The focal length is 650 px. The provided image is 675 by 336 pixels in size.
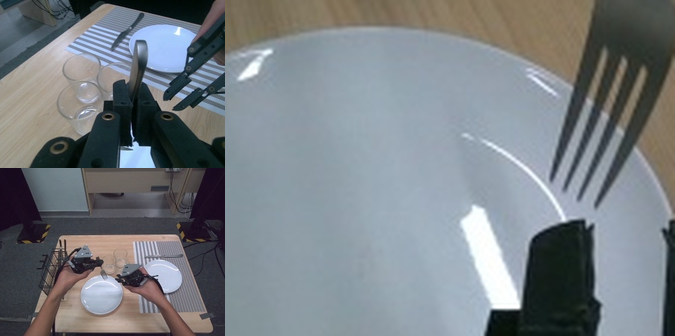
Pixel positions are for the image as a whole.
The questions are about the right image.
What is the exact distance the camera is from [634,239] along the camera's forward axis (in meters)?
0.221

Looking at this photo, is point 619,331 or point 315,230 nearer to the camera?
point 619,331

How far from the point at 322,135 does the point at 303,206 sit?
0.031 meters

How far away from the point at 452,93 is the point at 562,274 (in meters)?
0.187

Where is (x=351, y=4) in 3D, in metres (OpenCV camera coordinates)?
(-0.043, -0.074, 0.320)

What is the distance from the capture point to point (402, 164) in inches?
9.97

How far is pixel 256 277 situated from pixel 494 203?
0.277 feet

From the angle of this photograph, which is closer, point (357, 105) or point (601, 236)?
point (601, 236)

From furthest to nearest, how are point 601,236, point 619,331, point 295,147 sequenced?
point 295,147, point 601,236, point 619,331

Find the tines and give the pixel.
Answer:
(619,73)

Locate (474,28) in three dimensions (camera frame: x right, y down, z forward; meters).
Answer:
(0.013, -0.065, 0.314)

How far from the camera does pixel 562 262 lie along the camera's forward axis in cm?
8.9

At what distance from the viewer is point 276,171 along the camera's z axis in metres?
0.249

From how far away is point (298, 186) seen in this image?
0.246 metres

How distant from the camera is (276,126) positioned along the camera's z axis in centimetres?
25.6

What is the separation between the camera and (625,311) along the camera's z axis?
0.206 metres

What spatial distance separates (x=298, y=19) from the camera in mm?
313

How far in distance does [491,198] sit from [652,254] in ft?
0.209
